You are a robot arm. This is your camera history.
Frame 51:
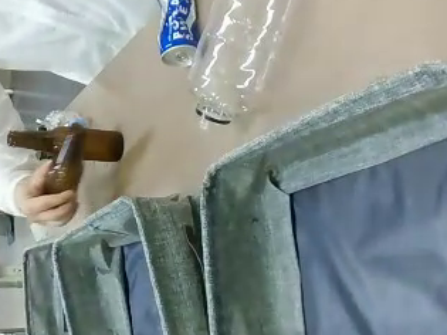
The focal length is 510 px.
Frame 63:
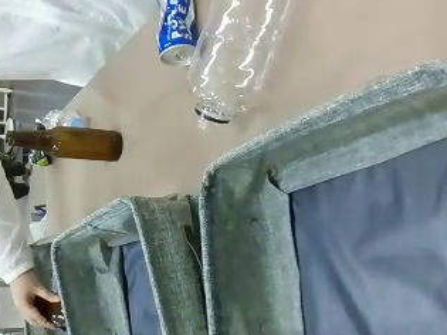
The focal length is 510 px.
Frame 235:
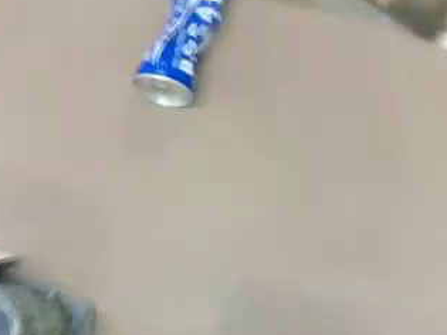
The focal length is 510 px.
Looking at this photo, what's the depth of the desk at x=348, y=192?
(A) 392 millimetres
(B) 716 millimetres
A
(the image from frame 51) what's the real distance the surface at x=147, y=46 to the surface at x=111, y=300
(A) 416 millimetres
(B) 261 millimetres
A
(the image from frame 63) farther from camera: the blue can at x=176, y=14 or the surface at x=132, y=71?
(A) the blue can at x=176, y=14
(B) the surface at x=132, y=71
B
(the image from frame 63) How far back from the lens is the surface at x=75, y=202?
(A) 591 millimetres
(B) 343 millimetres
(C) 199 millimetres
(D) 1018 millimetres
D
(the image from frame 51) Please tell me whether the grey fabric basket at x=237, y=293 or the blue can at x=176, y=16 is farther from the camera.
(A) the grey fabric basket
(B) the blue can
B
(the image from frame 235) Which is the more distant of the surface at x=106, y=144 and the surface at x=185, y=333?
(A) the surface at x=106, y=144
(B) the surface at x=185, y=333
A
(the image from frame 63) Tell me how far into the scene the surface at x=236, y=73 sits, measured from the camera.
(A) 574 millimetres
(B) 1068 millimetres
A
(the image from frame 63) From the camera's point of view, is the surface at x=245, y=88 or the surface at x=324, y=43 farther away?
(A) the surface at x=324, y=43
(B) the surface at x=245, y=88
B
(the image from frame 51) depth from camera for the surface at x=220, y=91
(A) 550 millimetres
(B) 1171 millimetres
A
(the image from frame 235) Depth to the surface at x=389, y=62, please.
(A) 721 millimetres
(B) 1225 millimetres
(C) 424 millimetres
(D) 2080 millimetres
C
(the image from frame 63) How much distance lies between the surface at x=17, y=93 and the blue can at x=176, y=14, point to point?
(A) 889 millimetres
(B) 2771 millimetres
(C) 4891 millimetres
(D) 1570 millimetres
C
